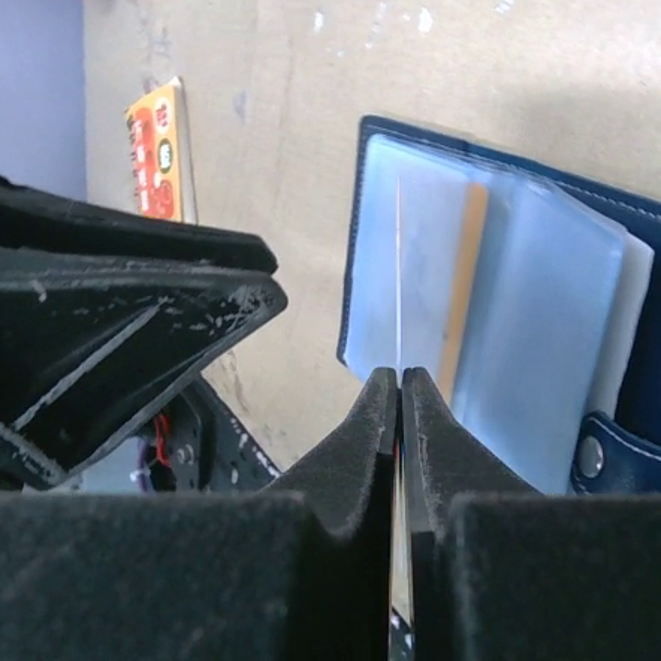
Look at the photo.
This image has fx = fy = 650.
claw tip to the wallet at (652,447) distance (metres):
0.058
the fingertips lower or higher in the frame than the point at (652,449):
higher
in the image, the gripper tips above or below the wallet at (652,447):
above
